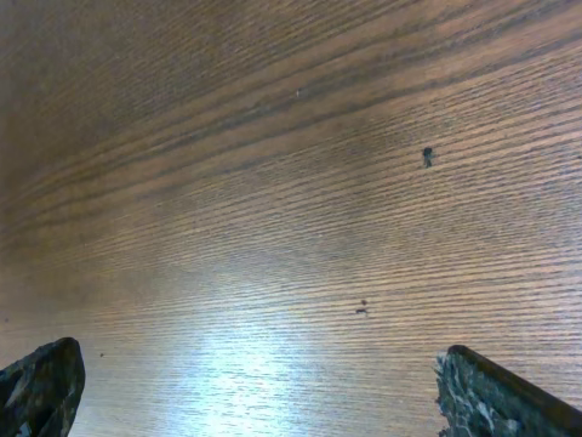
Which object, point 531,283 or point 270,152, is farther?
point 270,152

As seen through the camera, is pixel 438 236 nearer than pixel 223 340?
Yes

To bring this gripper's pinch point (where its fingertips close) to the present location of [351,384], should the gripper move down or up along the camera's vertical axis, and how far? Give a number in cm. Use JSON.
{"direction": "down", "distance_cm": 4.3}

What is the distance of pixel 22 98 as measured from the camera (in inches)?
9.36

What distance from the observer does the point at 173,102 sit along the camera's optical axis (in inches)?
7.39

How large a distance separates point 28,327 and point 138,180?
7.77 inches

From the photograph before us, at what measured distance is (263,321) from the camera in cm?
19.9

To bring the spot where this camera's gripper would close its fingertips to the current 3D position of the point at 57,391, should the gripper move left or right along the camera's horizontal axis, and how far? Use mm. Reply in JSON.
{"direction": "left", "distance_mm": 43}

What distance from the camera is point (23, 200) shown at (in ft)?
0.871

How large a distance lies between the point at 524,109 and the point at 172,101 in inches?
5.75

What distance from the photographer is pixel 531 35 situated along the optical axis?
12.5 centimetres

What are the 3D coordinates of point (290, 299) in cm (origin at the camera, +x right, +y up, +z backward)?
(-0.1, -3.8, -18.8)

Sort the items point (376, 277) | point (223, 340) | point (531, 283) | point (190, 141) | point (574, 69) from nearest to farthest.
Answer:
point (574, 69) → point (531, 283) → point (376, 277) → point (190, 141) → point (223, 340)

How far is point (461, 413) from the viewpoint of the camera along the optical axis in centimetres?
8.8

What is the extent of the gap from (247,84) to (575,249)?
0.135 meters

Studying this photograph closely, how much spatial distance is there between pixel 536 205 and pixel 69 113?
0.236 m

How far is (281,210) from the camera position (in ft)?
0.583

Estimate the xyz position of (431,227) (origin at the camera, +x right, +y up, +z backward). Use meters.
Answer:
(0.053, -0.003, -0.152)

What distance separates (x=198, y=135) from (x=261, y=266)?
70mm

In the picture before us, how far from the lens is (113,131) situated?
0.690ft

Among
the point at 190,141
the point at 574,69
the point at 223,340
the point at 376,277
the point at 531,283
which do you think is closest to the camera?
the point at 574,69

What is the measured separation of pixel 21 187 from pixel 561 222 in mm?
307

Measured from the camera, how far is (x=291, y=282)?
0.185 meters

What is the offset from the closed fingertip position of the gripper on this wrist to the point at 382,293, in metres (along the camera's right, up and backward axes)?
(0.044, 0.003, -0.073)

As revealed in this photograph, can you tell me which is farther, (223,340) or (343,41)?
(223,340)

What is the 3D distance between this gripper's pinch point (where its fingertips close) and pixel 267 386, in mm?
127

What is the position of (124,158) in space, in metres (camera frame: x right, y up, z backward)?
(-0.092, 0.033, -0.212)
